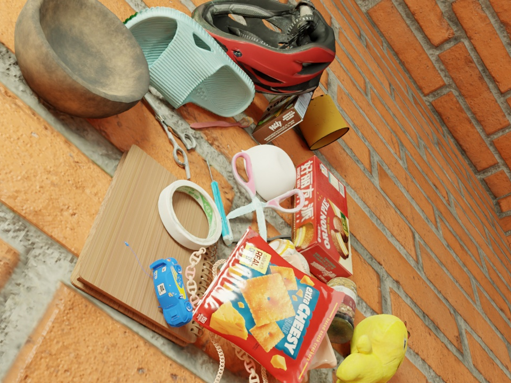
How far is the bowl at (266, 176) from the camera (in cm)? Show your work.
Edge pixels: (260, 144), (276, 196)
Actual span parallel to the image plane ≈ 9.9 cm
Apparent span = sqrt((276 - 260)^2 + (196 - 144)^2) = 54 px
Focal length ≈ 490 px
Depth = focal length * actual span / apparent span = 490 * 9.9 / 54 = 89.8 cm
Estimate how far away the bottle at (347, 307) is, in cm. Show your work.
Edge pixels: (342, 277), (342, 343)
Actual span parallel to the image plane ≈ 11.3 cm
Apparent span = 343 - 277 = 66 px
Depth = focal length * actual span / apparent span = 490 * 11.3 / 66 = 83.9 cm
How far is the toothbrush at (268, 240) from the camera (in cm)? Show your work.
Edge pixels: (233, 242), (290, 236)
Actual span parallel to the image plane ≈ 9.3 cm
Apparent span = sqrt((290 - 233)^2 + (242 - 236)^2) = 57 px
Depth = focal length * actual span / apparent span = 490 * 9.3 / 57 = 79.9 cm
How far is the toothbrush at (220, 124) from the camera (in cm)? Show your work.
Edge pixels: (191, 128), (253, 120)
Actual span parallel to the image plane ≈ 10.9 cm
Apparent span = sqrt((253 - 191)^2 + (128 - 120)^2) = 63 px
Depth = focal length * actual span / apparent span = 490 * 10.9 / 63 = 84.8 cm
